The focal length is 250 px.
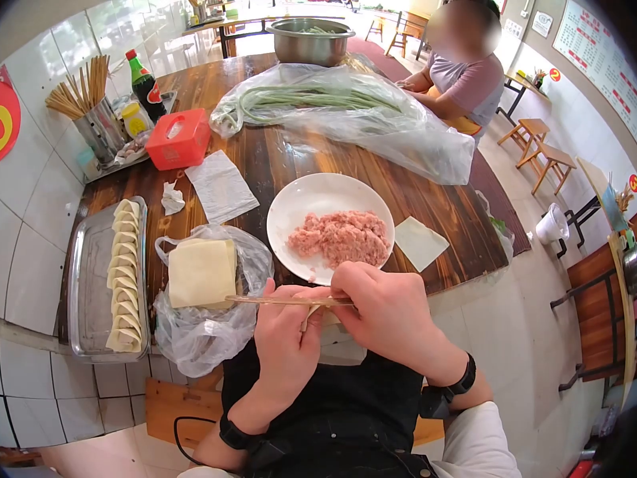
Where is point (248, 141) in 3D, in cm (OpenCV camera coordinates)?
(-15.1, -21.7, 49.4)

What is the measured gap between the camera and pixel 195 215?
15.60 inches

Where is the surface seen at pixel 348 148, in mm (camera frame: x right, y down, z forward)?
(67, -195, 505)

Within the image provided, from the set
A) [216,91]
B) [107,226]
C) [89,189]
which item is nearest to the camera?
[107,226]

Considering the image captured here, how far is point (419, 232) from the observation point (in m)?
0.415

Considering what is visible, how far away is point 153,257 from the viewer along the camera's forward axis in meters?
0.352

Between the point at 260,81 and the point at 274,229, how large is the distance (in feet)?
1.456

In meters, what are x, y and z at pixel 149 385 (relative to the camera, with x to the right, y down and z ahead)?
(-0.512, 0.453, 0.514)

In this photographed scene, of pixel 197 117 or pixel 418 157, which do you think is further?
pixel 418 157

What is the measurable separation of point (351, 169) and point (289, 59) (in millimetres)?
555

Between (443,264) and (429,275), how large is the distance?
0.131 feet

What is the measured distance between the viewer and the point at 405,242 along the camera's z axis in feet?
1.322

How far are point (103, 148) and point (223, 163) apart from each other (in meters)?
0.364

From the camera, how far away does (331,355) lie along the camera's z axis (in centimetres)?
53.4

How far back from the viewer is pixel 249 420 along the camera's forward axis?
22.2 centimetres

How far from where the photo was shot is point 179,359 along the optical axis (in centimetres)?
22.9

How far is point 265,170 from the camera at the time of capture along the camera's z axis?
0.455 m

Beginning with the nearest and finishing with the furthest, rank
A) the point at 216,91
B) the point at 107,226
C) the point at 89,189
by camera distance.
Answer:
the point at 107,226 → the point at 89,189 → the point at 216,91

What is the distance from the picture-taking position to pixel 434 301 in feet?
3.990

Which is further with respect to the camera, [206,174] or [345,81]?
[345,81]

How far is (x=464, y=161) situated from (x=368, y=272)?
1.370 ft

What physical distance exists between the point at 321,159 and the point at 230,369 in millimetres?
526
